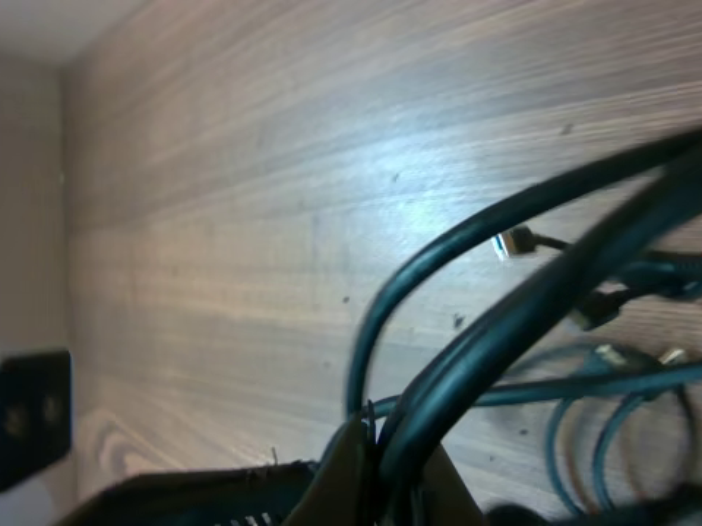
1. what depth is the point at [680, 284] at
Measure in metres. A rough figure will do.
0.23 metres.
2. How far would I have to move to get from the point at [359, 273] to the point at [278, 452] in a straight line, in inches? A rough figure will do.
8 inches.
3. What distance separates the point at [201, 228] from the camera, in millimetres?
543 millimetres.
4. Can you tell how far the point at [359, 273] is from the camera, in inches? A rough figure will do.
15 inches.
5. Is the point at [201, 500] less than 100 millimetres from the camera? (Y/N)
N.
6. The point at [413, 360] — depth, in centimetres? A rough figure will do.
35 centimetres.
